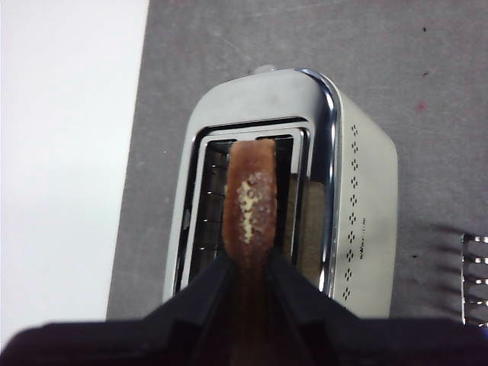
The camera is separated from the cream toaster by 24 cm.
